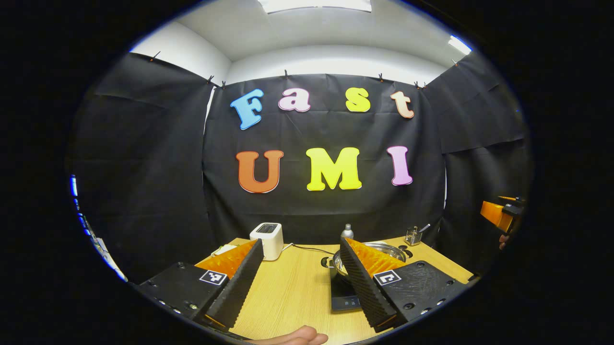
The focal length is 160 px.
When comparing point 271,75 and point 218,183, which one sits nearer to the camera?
point 218,183

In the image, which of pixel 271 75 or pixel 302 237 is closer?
pixel 302 237

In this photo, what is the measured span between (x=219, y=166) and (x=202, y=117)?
47.4cm

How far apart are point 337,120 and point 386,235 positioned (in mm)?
937

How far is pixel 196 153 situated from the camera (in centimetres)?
84.1

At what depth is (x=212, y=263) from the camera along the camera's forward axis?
7.9 cm

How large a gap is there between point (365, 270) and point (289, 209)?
864 mm

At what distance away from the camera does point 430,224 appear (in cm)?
73.0

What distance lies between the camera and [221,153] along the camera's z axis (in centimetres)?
91.9

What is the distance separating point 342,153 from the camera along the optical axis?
95.1 cm

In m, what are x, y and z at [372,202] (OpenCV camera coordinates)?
(0.419, 0.194, 0.887)

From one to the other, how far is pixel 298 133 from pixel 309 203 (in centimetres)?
50.8

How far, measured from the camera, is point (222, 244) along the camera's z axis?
86.7 centimetres

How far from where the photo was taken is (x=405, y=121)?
0.934m

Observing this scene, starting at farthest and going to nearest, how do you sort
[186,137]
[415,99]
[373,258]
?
1. [415,99]
2. [186,137]
3. [373,258]

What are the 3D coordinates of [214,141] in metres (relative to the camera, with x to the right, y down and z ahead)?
(-0.648, -0.275, 0.922)

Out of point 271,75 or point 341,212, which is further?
point 271,75

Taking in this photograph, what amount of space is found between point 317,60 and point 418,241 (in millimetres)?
1816

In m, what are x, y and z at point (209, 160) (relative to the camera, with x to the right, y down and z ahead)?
(-0.668, -0.119, 0.909)

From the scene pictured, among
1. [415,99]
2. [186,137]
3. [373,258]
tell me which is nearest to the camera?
[373,258]

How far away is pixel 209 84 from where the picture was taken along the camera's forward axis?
0.896m

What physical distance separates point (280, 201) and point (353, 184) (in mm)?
467

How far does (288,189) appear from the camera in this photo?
3.033ft
